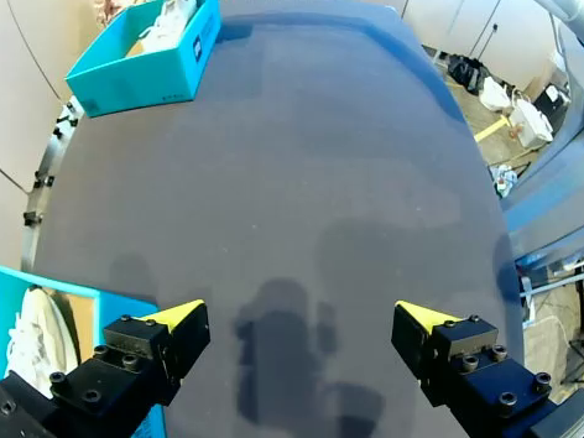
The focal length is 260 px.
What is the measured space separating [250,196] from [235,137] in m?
0.12

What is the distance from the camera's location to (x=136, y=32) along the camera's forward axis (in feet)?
1.88

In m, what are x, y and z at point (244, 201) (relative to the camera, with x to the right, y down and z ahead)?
(-0.075, -0.028, 0.406)

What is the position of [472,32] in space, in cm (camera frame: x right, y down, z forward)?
(162.2, -167.2, 148.4)

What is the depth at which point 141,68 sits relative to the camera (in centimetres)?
38.3

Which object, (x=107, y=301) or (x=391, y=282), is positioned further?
(x=391, y=282)

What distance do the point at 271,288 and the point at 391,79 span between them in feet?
1.80

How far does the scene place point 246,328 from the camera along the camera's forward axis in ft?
1.09

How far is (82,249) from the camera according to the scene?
1.171ft

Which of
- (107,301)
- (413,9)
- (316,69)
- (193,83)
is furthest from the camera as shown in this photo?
(413,9)

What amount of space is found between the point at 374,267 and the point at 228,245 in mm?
218

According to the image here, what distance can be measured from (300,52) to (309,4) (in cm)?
39.0

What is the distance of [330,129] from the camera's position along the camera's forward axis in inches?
18.44

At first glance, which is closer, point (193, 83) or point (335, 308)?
point (335, 308)

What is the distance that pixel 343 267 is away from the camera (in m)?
0.37

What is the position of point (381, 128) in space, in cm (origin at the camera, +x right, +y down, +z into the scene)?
(17.8, -18.1, 47.8)

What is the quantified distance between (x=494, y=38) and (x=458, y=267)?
8.461 feet

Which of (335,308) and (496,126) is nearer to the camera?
(335,308)

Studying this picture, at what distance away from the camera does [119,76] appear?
0.38m

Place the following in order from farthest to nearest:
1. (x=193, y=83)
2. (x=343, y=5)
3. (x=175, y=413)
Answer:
1. (x=343, y=5)
2. (x=193, y=83)
3. (x=175, y=413)

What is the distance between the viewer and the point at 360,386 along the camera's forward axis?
0.30 metres

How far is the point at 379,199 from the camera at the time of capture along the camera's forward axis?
0.42 m

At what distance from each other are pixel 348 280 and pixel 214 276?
19.2cm
